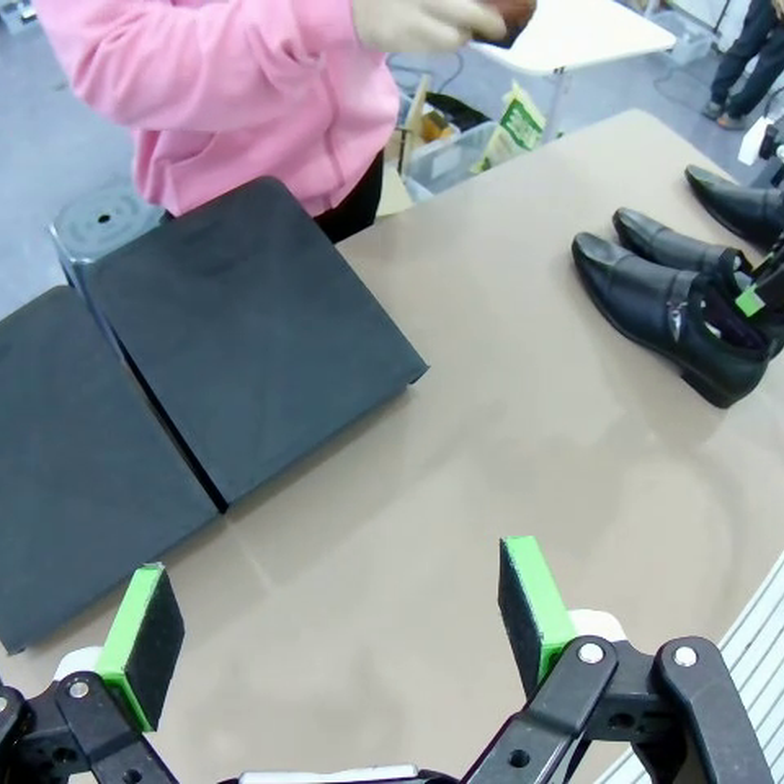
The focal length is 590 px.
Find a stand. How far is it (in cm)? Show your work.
Location: (247, 327)
Opposite edges: (153, 392), (346, 263)
Span in pixels = sqrt((346 - 153)**2 + (392 - 263)**2) = 232 px
Real span ~ 21.2 cm
Depth = focal length * real span / span in pixels = 590 * 21.2 / 232 = 53.9 cm
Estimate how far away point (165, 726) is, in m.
0.433
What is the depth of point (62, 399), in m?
0.464
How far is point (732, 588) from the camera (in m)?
0.476
